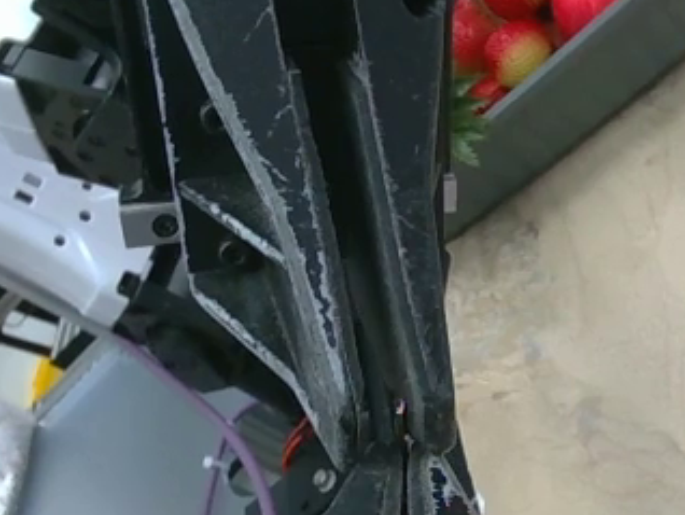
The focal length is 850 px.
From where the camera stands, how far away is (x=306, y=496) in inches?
19.07

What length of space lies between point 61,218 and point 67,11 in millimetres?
184

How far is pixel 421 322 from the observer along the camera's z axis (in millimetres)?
135

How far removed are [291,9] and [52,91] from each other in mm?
154

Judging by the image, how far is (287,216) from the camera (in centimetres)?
13.9

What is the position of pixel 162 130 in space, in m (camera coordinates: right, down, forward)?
(-0.040, -0.028, 0.198)

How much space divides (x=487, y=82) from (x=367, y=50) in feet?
1.186

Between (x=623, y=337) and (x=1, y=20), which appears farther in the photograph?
(x=623, y=337)

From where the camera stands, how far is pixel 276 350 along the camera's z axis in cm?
16.2

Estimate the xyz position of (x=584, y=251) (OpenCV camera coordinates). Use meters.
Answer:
(0.126, -0.003, 0.437)

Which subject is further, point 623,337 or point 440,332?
point 623,337

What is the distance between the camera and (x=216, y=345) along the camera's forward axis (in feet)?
1.537

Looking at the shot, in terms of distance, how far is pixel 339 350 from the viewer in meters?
0.132

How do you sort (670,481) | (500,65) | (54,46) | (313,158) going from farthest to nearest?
(500,65), (670,481), (54,46), (313,158)

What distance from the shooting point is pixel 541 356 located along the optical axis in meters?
0.419

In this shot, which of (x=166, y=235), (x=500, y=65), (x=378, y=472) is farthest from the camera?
(x=500, y=65)

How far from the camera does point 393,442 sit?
0.135 metres

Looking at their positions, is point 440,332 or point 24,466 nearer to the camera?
point 440,332

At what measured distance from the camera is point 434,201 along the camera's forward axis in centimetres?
14.6

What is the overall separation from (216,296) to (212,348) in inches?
11.50

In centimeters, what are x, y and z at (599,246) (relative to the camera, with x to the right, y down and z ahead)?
(13.2, -0.6, 43.0)

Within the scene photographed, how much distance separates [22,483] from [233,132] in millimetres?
842
